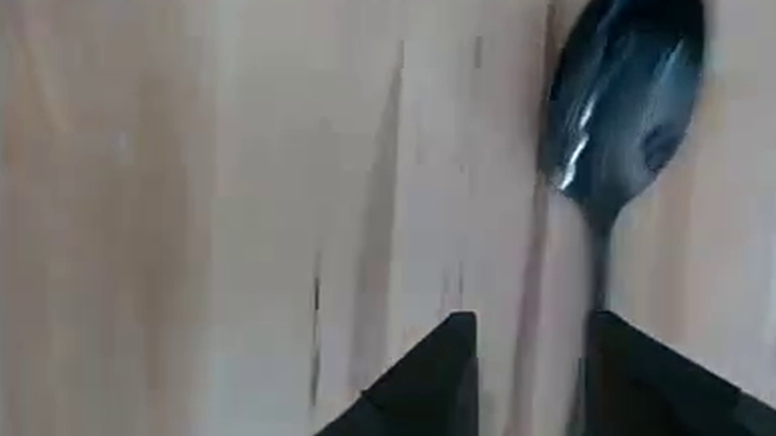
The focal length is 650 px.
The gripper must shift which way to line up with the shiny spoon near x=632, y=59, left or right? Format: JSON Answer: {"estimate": "right"}
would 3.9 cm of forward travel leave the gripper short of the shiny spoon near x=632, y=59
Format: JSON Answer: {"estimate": true}
